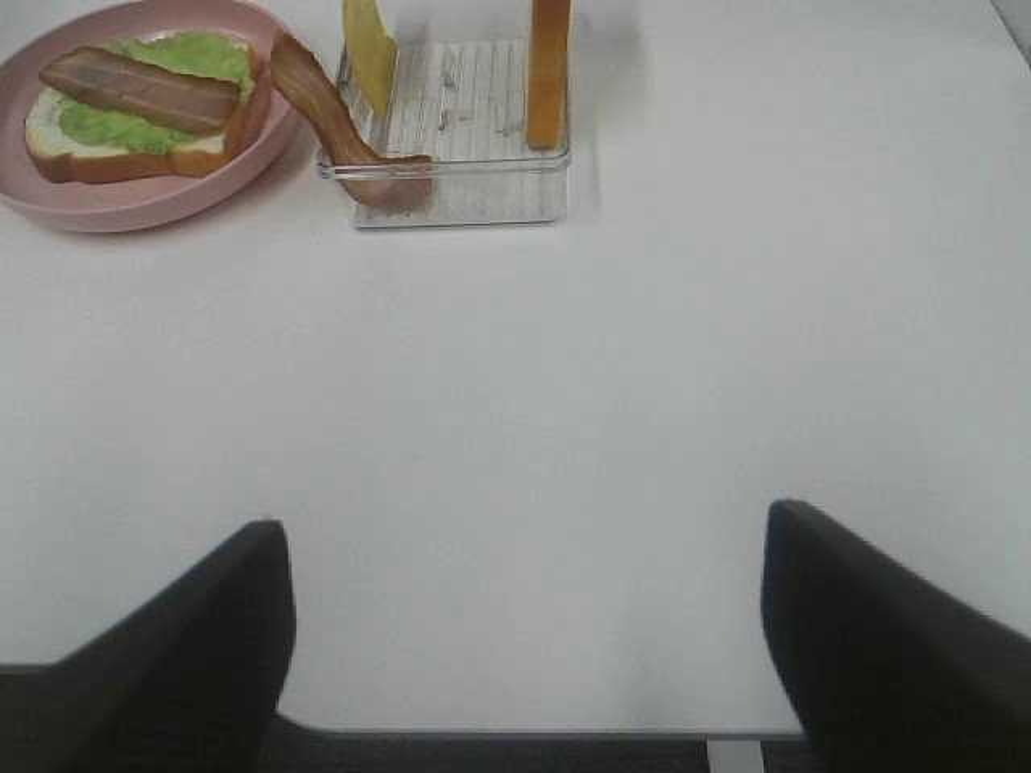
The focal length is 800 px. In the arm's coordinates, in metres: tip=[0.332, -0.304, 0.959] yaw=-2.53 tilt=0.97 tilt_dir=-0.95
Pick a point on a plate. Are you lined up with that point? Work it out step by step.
Plate: at (131, 205)
Spot straight below the gripper: (508, 771)
Offset right in the image ≈ -0.200 m
Offset up in the image ≈ 0.270 m
Image right, in the arm's axes = (cos(yaw), sin(yaw)) = (cos(-2.53), sin(-2.53)) = (-0.819, -0.574)
Image up, in the arm's axes = (-sin(yaw), cos(yaw)) = (0.574, -0.819)
Move = offset right * image right + offset up * image up = -0.200 * (-0.819, -0.574) + 0.270 * (0.574, -0.819) = (0.319, -0.106) m
Goal = tip + move = (0.332, -0.304) + (0.319, -0.106) = (0.651, -0.410) m
Length of the move = sqrt(0.319^2 + (-0.106)^2) = 0.336 m
Lined up (within 0.02 m)? 0.336 >= 0.02, so no
